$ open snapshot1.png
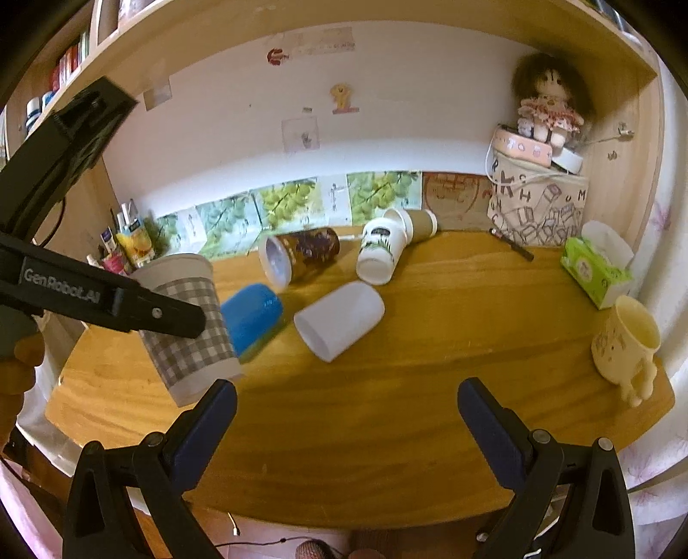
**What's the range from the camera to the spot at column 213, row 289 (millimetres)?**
161

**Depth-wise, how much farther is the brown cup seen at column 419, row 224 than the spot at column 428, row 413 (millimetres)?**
188

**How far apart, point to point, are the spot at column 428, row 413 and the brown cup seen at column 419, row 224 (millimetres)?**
309

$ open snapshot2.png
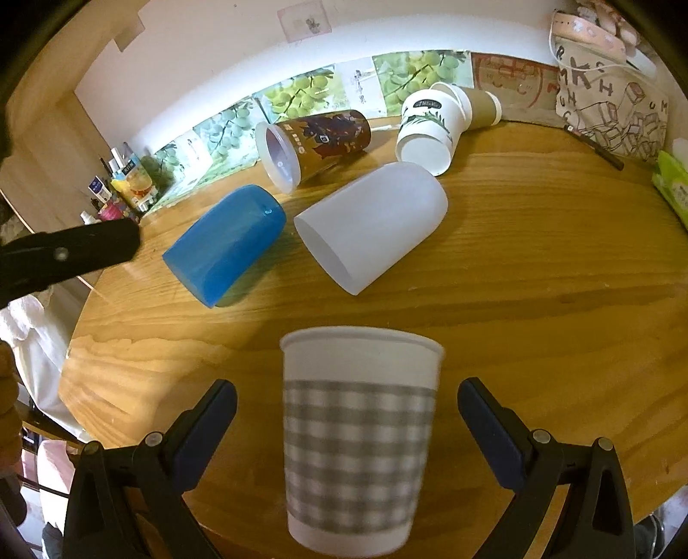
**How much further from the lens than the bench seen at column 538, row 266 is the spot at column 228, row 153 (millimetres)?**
290

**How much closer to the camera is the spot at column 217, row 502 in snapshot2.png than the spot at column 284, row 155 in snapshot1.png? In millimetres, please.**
345

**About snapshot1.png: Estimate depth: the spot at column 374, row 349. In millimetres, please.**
304

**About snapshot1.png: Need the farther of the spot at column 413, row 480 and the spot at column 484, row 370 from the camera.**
spot at column 484, row 370

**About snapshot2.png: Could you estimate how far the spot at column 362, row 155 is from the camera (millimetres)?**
283

